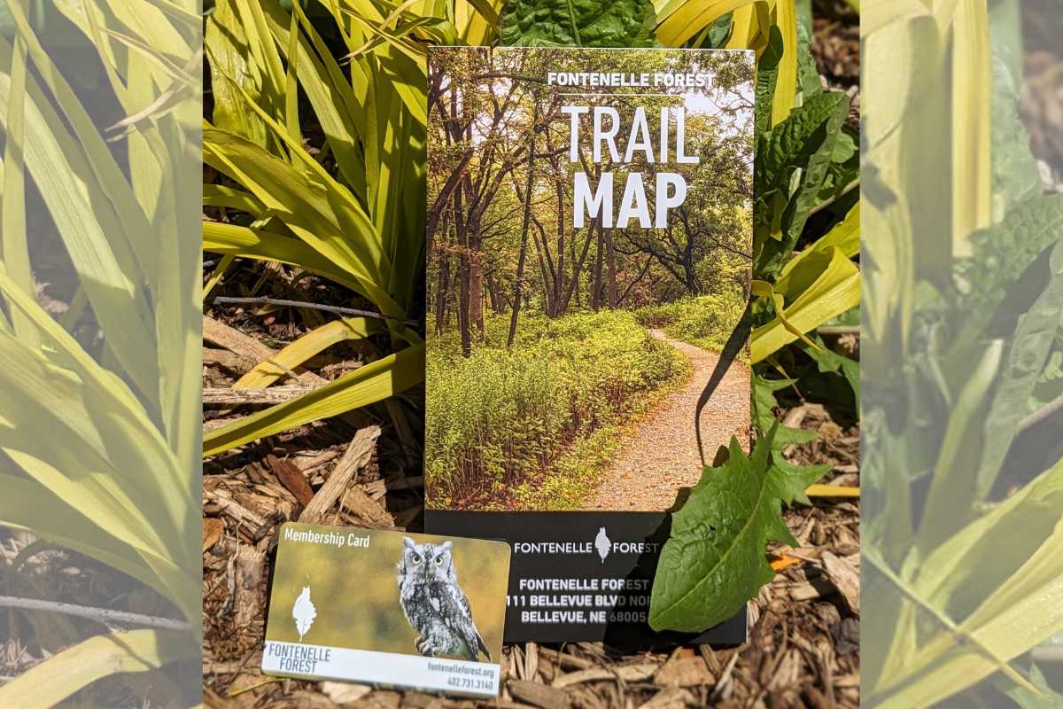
### Would you mind estimating how wide the trail map brochure is (centimetres)?
11.6

### Which is the longer object end to end, the trail map brochure or the green plant leaf at (724, 539)?
trail map brochure

